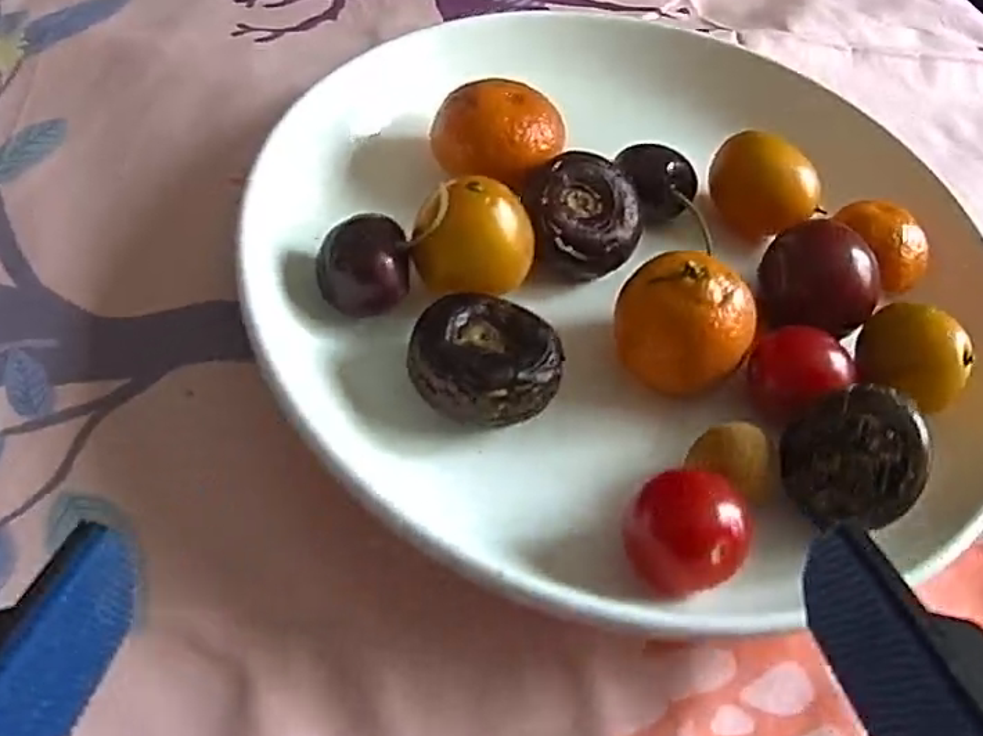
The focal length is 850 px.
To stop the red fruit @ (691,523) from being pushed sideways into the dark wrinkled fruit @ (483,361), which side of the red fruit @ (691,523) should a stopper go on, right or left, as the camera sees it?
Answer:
left
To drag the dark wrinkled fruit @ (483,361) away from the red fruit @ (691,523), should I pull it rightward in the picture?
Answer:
no
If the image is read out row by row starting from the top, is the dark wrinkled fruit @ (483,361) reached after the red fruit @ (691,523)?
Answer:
no
